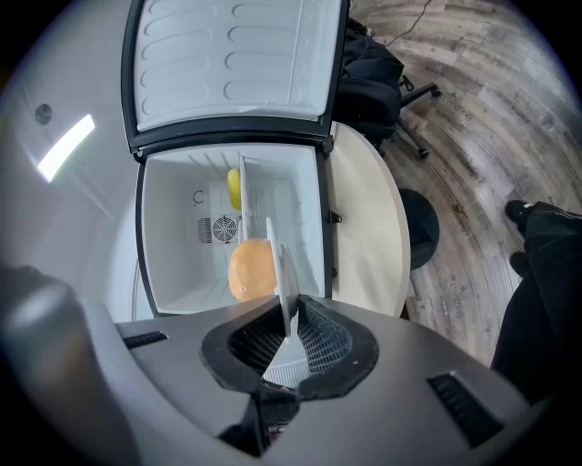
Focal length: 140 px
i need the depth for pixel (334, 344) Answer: 6.3 cm.
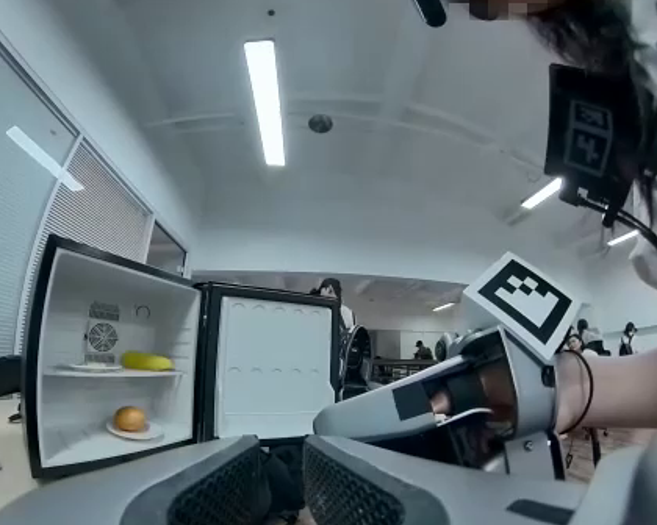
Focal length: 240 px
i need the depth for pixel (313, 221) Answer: 323.9 cm.
